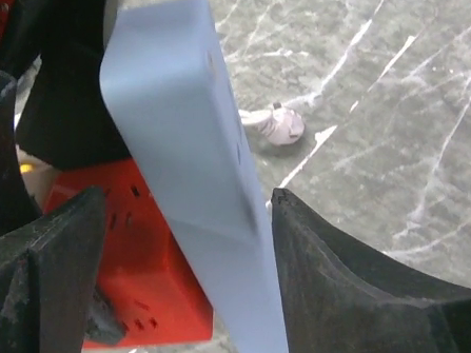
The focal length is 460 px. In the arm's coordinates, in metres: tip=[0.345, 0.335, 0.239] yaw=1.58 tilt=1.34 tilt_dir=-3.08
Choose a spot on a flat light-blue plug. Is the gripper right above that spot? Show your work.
Flat light-blue plug: at (188, 174)
Going straight down, the gripper lands at: (186, 197)
Gap right in the picture ≈ 0.007 m
Gap up in the picture ≈ -0.002 m
Picture right, in the arm's axes = (cos(yaw), sin(yaw)) = (cos(1.58), sin(1.58)) = (-0.009, 1.000)
Picture up, in the arm's axes = (-sin(yaw), cos(yaw)) = (-1.000, -0.009)
Move = gap right × picture right + gap up × picture up = 0.007 × (-0.009, 1.000) + (-0.002) × (-1.000, -0.009) = (0.002, 0.007) m
Goal = tip + move = (0.345, 0.335) + (0.002, 0.007) = (0.347, 0.342) m
Length of the move = √(0.002² + 0.007²) = 0.007 m
Lined up (within 0.02 m)? 0.007 < 0.02, so yes
